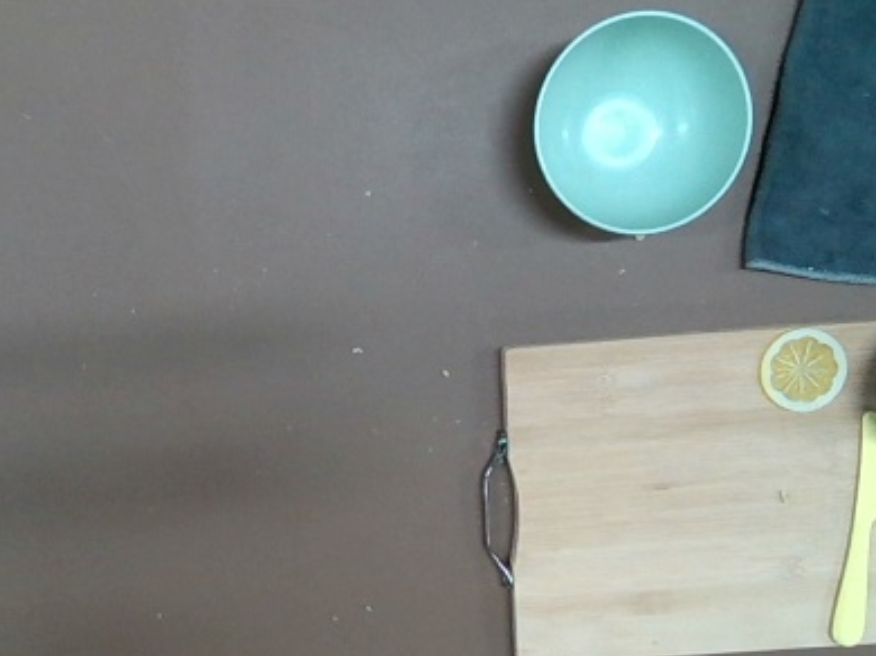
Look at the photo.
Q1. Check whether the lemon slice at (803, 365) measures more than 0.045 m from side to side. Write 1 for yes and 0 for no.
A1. 1

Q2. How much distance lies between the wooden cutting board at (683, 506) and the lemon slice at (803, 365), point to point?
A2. 0.126 m.

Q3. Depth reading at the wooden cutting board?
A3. 0.613 m.

